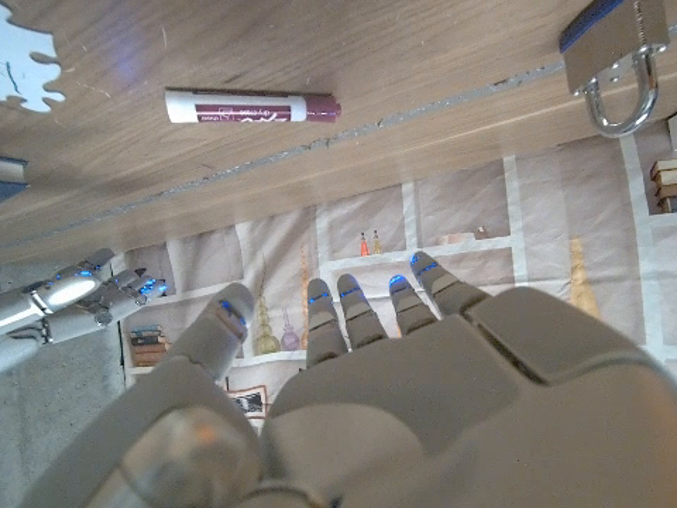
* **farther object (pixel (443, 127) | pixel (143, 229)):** pixel (143, 229)
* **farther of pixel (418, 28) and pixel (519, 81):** pixel (519, 81)
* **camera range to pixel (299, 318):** 65.5 centimetres
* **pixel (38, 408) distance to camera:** 83.1 centimetres
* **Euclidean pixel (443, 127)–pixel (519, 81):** 8.8 centimetres
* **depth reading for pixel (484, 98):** 27.8 centimetres
